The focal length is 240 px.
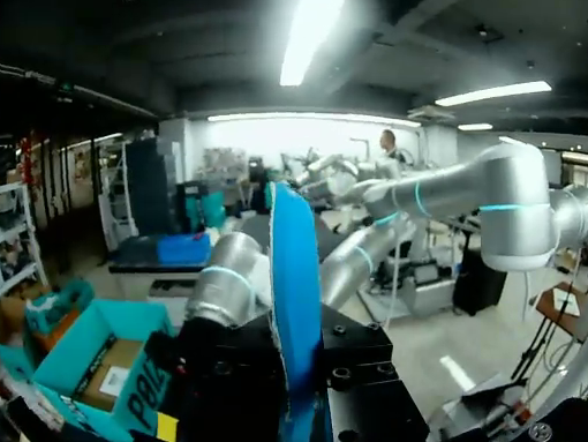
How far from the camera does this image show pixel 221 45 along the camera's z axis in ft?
9.019

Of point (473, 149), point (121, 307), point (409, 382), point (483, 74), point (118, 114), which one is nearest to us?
point (121, 307)

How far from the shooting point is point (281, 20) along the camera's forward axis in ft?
7.219

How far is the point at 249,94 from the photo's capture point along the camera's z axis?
4.365m

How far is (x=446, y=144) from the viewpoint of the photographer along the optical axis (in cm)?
483.6

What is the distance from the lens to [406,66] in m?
3.082

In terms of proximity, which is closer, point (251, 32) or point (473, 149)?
point (251, 32)

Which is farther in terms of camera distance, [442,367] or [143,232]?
[143,232]

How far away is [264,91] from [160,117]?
2.213 meters

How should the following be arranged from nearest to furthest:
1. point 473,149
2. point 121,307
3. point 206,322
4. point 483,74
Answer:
point 206,322
point 121,307
point 483,74
point 473,149

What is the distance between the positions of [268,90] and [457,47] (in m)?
3.547

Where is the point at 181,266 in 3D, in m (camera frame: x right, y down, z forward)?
(-0.661, 0.264, 1.310)

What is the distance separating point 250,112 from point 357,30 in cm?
281.9

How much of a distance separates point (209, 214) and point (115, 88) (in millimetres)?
2921

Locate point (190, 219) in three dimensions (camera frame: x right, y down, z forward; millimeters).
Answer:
(-864, -8, 1916)

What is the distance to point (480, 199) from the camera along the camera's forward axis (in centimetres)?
26.5

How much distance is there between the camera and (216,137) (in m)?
4.605

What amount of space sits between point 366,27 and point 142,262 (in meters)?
3.142

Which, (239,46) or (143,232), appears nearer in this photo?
(143,232)

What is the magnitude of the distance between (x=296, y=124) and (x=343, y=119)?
38.55 inches

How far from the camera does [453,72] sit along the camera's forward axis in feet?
9.136

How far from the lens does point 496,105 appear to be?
3330mm

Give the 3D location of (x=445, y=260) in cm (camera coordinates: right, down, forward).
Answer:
(150.9, 39.8, 207.9)
